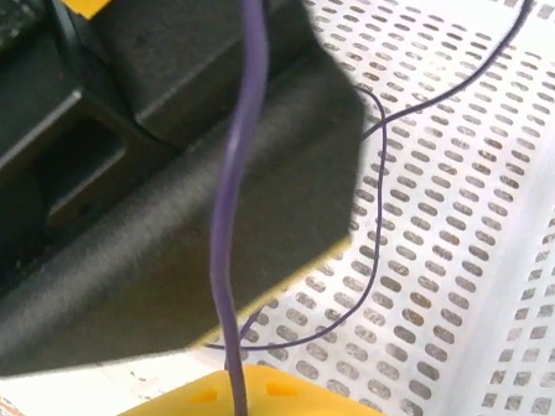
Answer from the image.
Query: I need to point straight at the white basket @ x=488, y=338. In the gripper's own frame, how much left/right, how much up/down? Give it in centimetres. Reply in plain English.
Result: You'd move 11.5 centimetres to the right and 7.5 centimetres down.
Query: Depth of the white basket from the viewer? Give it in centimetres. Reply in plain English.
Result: That's 21.9 centimetres.
